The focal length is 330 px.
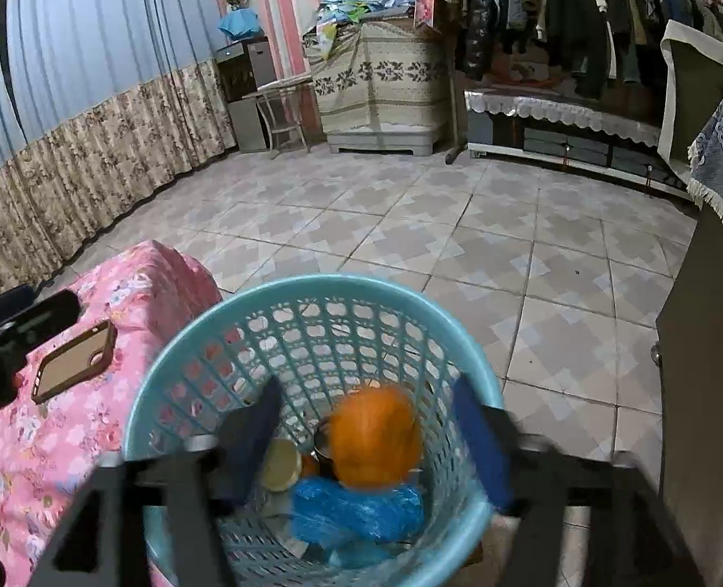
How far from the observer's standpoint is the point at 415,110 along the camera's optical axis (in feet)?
5.408

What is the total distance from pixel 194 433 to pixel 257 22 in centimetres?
301.6

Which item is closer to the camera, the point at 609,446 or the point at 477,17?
the point at 609,446

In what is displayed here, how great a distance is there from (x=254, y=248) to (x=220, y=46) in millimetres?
2335

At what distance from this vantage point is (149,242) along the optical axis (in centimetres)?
46.4

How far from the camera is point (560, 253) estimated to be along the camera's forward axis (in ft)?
3.285

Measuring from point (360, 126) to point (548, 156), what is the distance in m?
1.127

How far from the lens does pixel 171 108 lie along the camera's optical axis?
2.080 meters

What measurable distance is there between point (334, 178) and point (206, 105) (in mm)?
1677

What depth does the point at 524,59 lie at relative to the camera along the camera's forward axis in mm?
1424

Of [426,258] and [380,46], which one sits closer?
[426,258]

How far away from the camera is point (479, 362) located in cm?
18.0

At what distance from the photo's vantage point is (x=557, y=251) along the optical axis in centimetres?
101.0

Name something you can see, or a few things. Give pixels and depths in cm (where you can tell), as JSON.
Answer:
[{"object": "blue plastic bag", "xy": [359, 511]}, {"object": "orange", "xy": [375, 436]}, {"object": "tiled floor", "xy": [472, 240], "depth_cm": 112.0}, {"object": "brown case", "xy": [75, 361]}]

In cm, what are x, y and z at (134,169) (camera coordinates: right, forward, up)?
(-180.4, 202.8, 97.7)

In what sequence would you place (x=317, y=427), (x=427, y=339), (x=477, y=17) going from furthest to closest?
(x=477, y=17), (x=317, y=427), (x=427, y=339)

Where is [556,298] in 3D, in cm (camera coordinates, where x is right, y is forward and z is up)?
(57.3, 85.5, -1.4)

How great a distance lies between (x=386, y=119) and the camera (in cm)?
175.4
